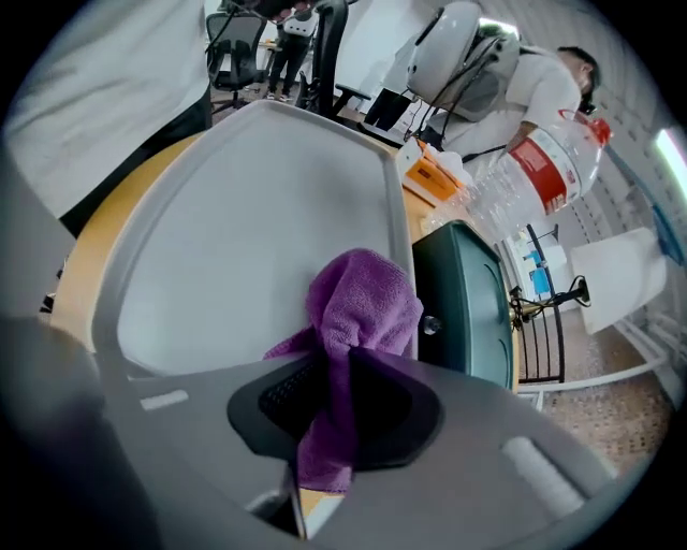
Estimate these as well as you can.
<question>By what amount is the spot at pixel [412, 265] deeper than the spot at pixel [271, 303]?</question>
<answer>5.5 cm</answer>
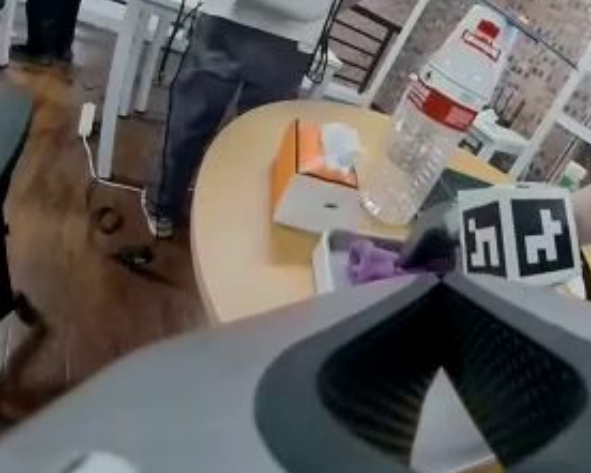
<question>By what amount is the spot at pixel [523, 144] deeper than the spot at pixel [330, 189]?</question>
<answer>106.2 cm</answer>
